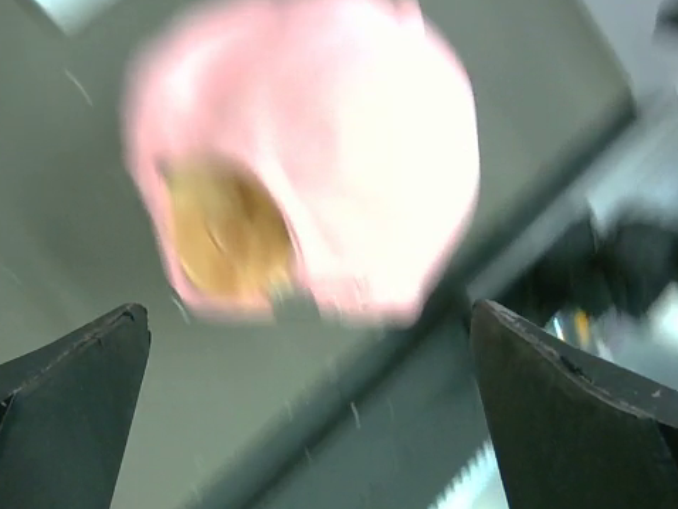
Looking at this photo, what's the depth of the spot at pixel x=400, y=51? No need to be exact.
Its depth is about 24 centimeters.
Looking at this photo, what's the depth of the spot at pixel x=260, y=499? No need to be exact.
Its depth is about 43 centimeters.
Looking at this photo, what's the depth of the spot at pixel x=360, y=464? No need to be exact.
Its depth is about 46 centimeters.
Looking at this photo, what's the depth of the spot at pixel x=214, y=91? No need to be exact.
Its depth is about 24 centimeters.
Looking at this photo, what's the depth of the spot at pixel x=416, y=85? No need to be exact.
Its depth is about 24 centimeters.
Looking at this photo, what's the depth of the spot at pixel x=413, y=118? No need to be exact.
Its depth is about 24 centimeters.
